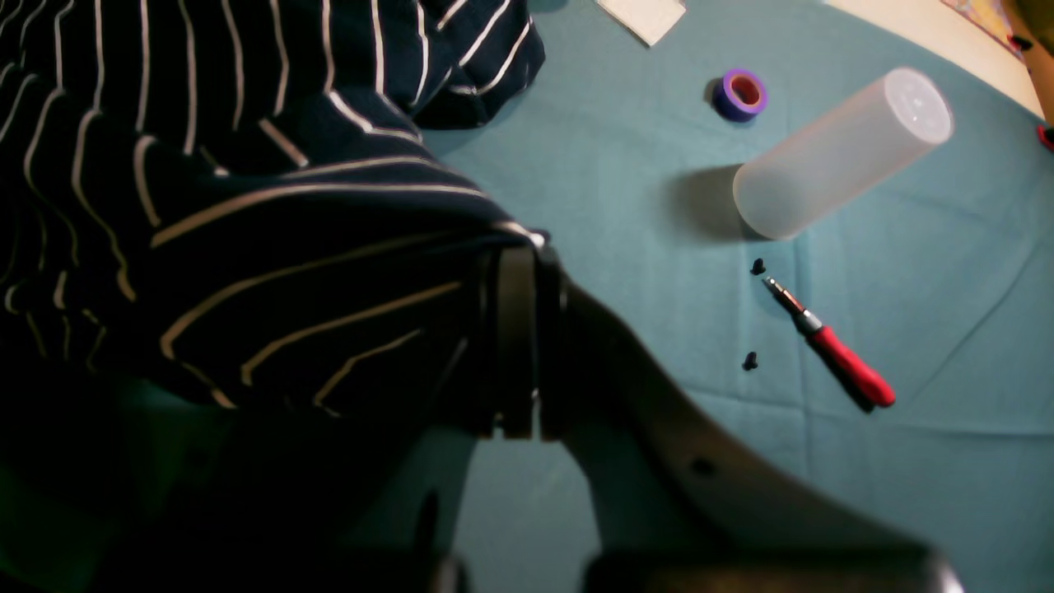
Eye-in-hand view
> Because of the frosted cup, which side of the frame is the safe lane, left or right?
Left
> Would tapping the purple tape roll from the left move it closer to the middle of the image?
No
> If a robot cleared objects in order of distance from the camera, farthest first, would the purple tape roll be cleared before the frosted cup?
Yes
